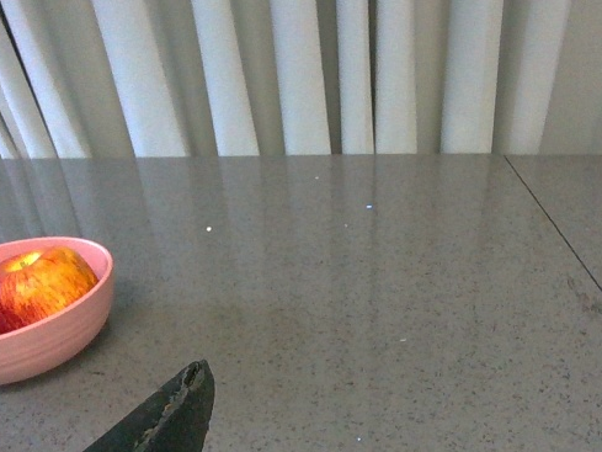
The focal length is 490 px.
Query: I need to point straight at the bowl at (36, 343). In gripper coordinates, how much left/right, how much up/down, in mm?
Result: Left 199 mm, down 117 mm.
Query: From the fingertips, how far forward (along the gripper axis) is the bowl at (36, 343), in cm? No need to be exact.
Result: 15 cm.
